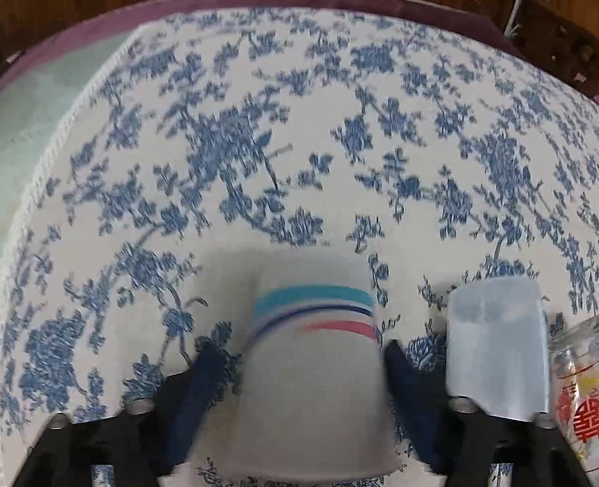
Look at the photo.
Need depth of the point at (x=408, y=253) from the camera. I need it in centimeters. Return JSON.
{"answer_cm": 17.6}
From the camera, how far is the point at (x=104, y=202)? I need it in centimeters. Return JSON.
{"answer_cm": 18.7}
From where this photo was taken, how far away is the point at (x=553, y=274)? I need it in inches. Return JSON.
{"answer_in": 6.8}
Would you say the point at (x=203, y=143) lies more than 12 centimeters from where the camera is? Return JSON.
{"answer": true}
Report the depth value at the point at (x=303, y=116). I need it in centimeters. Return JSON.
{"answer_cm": 22.5}
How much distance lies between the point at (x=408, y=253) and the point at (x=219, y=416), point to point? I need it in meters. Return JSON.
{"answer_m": 0.142}
